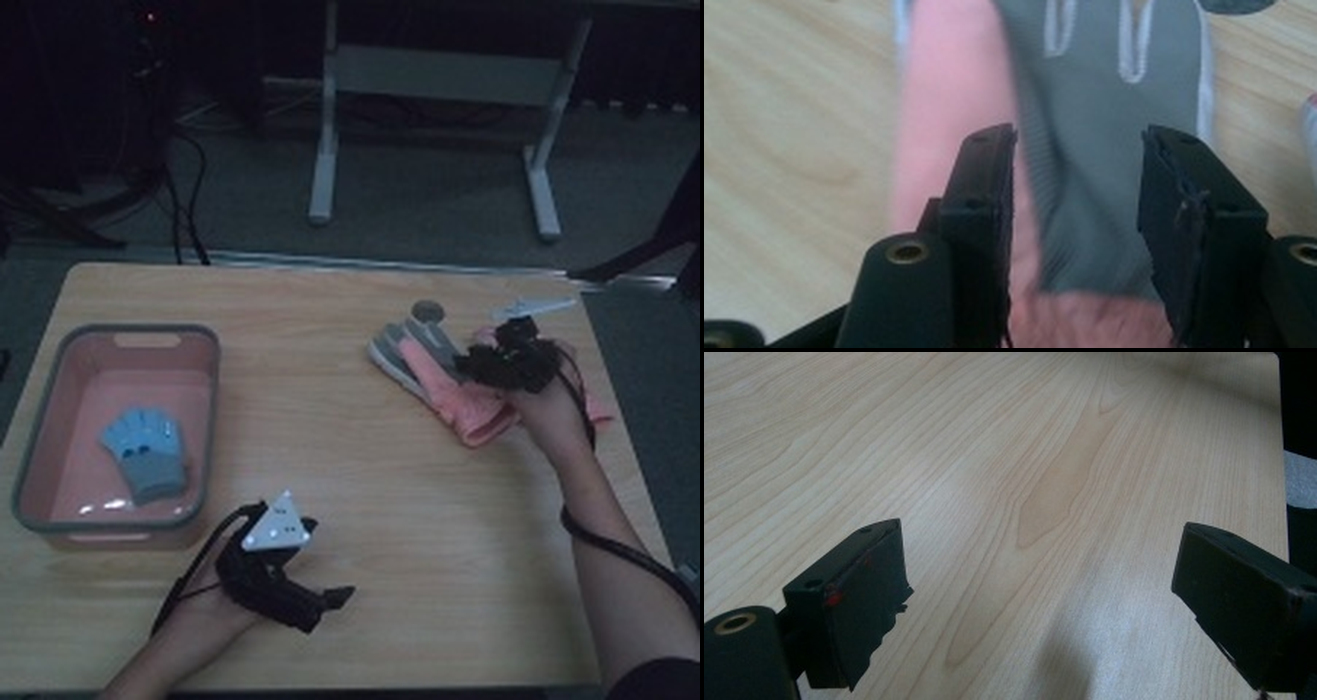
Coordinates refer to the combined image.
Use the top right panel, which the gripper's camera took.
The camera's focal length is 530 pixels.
how far is it the grey glove @ 1096,100 to the spot at 1243,62
(1) 47 millimetres (2) 73 millimetres
2

how far is it the spot at 1296,177 to the pink glove @ 939,100
(1) 124 millimetres (2) 226 millimetres
1

how far is it the spot at 1045,66 to the spot at 982,114
(1) 31 millimetres (2) 49 millimetres
2

how far is it the spot at 811,288 to the spot at 968,238
(1) 200 millimetres (2) 74 millimetres (3) 328 millimetres (4) 122 millimetres
4

Tell me the distance from the viewpoint to the pink glove @ 939,100.
(1) 138 millimetres (2) 357 millimetres (3) 573 millimetres (4) 222 millimetres
1

